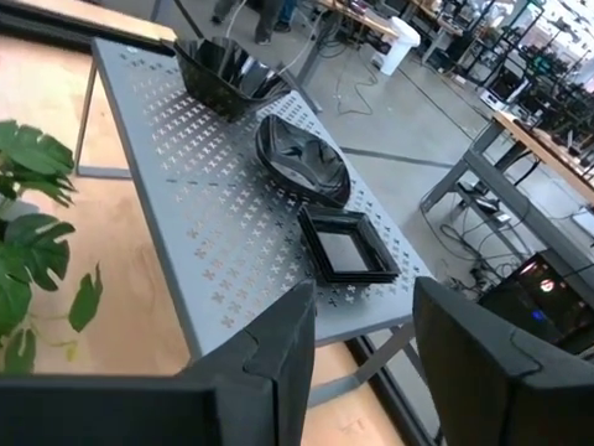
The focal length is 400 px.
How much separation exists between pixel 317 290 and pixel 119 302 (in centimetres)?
20.2

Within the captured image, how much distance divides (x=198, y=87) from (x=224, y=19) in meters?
3.506

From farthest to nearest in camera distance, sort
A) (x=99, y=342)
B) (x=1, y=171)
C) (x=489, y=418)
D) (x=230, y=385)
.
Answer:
(x=99, y=342) → (x=1, y=171) → (x=489, y=418) → (x=230, y=385)

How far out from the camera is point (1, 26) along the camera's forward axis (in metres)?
0.550

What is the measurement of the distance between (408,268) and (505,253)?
2532mm

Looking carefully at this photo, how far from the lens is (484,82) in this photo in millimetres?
5842

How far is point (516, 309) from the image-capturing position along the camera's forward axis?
211.6 centimetres

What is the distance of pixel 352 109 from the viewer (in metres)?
3.506

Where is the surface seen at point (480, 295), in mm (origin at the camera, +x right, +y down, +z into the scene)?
(1089, 428, 2293)

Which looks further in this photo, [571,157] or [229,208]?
[571,157]

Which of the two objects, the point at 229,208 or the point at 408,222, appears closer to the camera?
the point at 229,208

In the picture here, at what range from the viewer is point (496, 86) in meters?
5.711

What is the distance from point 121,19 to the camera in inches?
29.16

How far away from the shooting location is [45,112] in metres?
0.495

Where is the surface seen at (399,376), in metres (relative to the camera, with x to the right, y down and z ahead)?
(0.116, 0.172, 0.442)

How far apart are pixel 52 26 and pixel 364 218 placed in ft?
1.876

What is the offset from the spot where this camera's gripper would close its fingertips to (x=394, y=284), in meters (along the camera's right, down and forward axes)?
(0.061, 0.030, 0.209)

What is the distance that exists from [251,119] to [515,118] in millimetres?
2451

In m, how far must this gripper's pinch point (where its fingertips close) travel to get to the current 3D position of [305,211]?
0.183

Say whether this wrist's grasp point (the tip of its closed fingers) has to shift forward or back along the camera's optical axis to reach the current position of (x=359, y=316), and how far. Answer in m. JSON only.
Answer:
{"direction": "forward", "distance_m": 0.166}

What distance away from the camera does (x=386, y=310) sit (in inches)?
11.50

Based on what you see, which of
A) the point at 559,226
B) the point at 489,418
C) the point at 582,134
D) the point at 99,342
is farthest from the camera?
the point at 582,134

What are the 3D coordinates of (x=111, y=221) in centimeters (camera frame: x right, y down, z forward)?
(-19.3, -0.2, 43.1)

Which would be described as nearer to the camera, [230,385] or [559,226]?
[230,385]

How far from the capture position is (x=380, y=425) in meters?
0.403

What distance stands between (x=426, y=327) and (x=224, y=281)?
0.167 meters

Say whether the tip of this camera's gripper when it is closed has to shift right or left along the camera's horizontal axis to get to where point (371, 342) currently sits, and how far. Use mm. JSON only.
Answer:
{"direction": "right", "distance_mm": 68}
